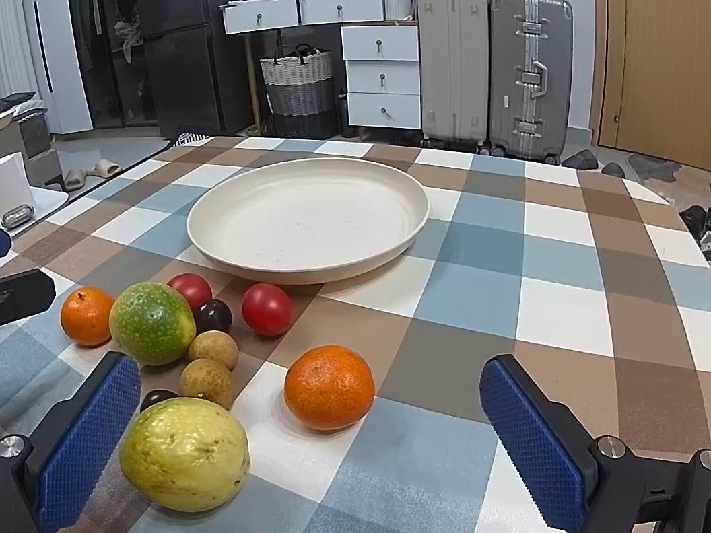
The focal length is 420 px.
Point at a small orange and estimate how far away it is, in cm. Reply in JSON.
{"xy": [330, 388], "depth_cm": 16.7}
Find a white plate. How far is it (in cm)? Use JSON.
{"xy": [303, 221], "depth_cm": 35.7}
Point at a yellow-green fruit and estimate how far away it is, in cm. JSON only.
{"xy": [184, 451], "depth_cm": 12.9}
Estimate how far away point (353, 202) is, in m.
0.38
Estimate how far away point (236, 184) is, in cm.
39.5
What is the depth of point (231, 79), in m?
2.12
